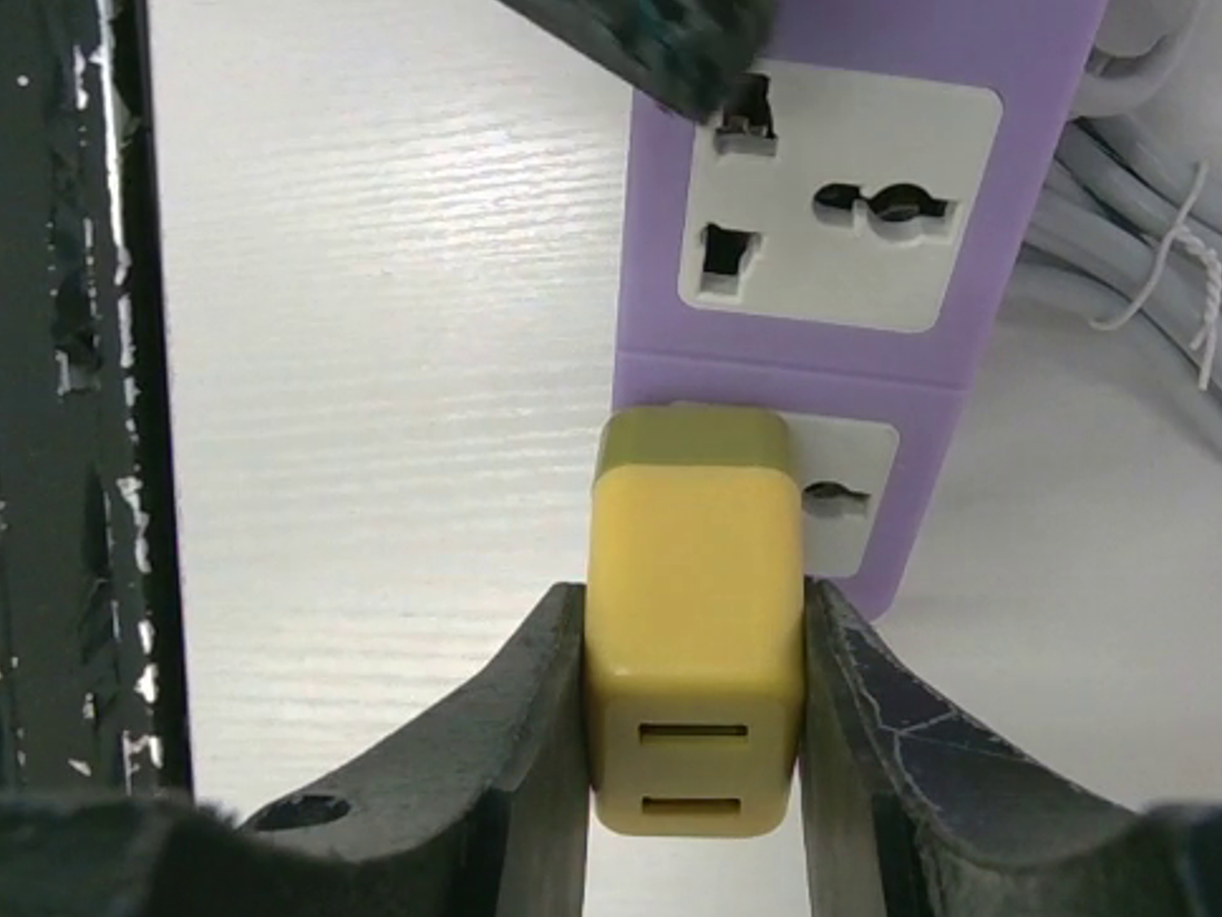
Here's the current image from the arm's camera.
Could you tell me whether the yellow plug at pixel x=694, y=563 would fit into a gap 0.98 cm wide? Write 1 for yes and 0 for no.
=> 0
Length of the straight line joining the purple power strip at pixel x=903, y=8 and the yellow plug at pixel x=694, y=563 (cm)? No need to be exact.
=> approximately 6 cm
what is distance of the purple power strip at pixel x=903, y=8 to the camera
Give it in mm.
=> approximately 109 mm
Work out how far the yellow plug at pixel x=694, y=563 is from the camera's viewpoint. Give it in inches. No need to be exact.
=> approximately 5 in
